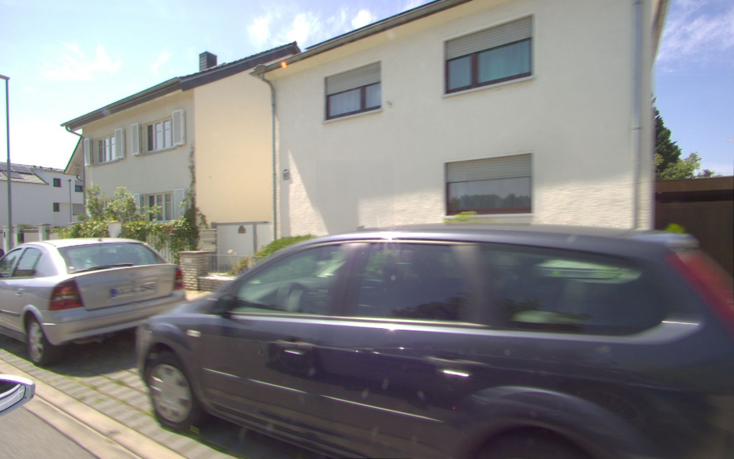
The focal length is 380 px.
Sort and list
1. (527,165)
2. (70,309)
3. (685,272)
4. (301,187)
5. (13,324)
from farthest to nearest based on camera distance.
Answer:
(301,187), (527,165), (13,324), (70,309), (685,272)

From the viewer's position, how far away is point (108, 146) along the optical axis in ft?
60.6

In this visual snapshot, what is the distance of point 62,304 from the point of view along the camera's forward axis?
4224 millimetres

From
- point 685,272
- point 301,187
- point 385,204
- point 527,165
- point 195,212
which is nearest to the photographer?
point 685,272

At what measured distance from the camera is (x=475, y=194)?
874 cm

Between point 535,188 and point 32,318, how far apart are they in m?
8.46

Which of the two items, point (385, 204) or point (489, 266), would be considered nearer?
point (489, 266)

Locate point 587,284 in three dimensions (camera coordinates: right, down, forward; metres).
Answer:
(1.50, 0.32, 2.57)

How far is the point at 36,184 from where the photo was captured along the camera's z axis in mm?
44167

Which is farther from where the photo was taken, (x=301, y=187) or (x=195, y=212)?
(x=195, y=212)

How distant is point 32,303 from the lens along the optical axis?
4.36 metres

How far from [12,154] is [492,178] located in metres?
20.2

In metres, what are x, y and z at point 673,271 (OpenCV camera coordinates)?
(1.21, 0.13, 1.48)

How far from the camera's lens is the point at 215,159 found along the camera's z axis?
14898mm

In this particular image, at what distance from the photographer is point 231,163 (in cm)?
1556

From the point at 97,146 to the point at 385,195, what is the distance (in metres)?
16.7

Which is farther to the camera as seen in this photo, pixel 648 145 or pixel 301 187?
pixel 301 187

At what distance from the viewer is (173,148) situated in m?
15.2

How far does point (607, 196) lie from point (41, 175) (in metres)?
59.5

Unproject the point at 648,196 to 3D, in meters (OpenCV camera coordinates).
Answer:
(5.15, -0.70, 6.87)

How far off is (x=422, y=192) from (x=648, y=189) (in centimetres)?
454

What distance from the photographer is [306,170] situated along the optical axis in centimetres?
1149

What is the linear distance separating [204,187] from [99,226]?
144 inches
